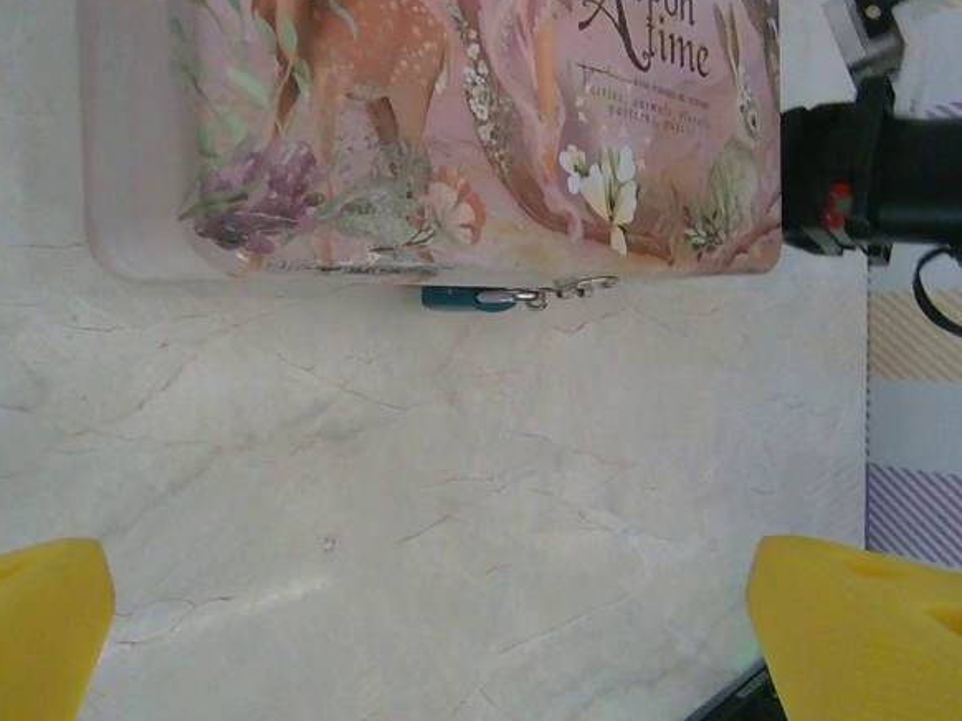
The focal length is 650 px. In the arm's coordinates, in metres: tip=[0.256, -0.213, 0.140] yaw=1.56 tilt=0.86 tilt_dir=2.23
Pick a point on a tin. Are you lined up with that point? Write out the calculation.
Tin: at (433, 93)
Spot straight below the gripper: (137, 463)
Gap right in the image ~ 0.032 m
Gap up in the image ~ 0.087 m
Image right, in the arm's axes = (cos(yaw), sin(yaw)) = (cos(1.56), sin(1.56)) = (0.011, 1.000)
Image up, in the arm's axes = (-sin(yaw), cos(yaw)) = (-1.000, 0.011)
Move = gap right * image right + gap up * image up = 0.032 * (0.011, 1.000) + 0.087 * (-1.000, 0.011) = (-0.087, 0.033) m
Goal = tip + move = (0.256, -0.213) + (-0.087, 0.033) = (0.169, -0.180) m
Length of the move = sqrt((-0.087)**2 + 0.033**2) = 0.093 m
Lined up (within 0.02 m)? 0.093 >= 0.02, so no
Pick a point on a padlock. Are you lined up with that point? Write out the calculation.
Padlock: at (466, 298)
Spot straight below the gripper: (137, 463)
Gap right in the image ~ 0.103 m
Gap up in the image ~ 0.049 m
Image right, in the arm's axes = (cos(yaw), sin(yaw)) = (cos(1.56), sin(1.56)) = (0.011, 1.000)
Image up, in the arm's axes = (-sin(yaw), cos(yaw)) = (-1.000, 0.011)
Move = gap right * image right + gap up * image up = 0.103 * (0.011, 1.000) + 0.049 * (-1.000, 0.011) = (-0.048, 0.104) m
Goal = tip + move = (0.256, -0.213) + (-0.048, 0.104) = (0.208, -0.109) m
Length of the move = sqrt((-0.048)**2 + 0.104**2) = 0.115 m
Lined up (within 0.02 m)? 0.115 >= 0.02, so no
